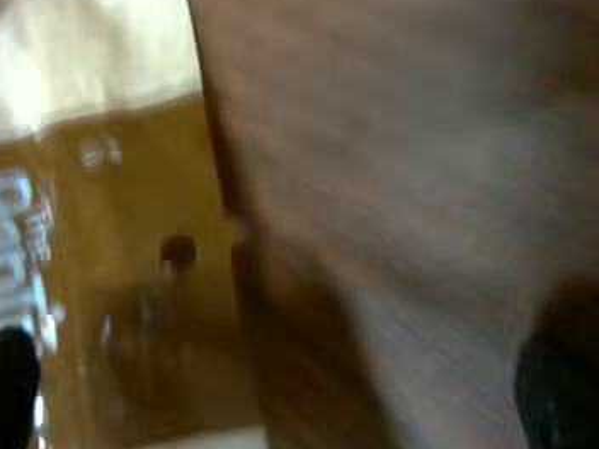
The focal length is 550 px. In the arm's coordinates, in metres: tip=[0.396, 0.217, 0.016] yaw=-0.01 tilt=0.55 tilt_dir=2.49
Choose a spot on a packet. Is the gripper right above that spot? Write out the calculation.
Packet: at (45, 220)
Where the gripper would land: (330, 310)
Offset right in the picture ≈ -0.061 m
Offset up in the picture ≈ 0.016 m
Picture right, in the arm's axes = (cos(yaw), sin(yaw)) = (cos(-0.01), sin(-0.01)) = (1.000, -0.010)
Picture up, in the arm's axes = (-sin(yaw), cos(yaw)) = (0.010, 1.000)
Move = offset right · picture right + offset up · picture up = -0.061 · (1.000, -0.010) + 0.016 · (0.010, 1.000) = (-0.061, 0.017) m
Target = tip + move = (0.396, 0.217) + (-0.061, 0.017) = (0.335, 0.234) m
Distance to move = √((-0.061)² + 0.017²) = 0.063 m
Lined up (within 0.02 m)? 0.063 ≥ 0.02, so no
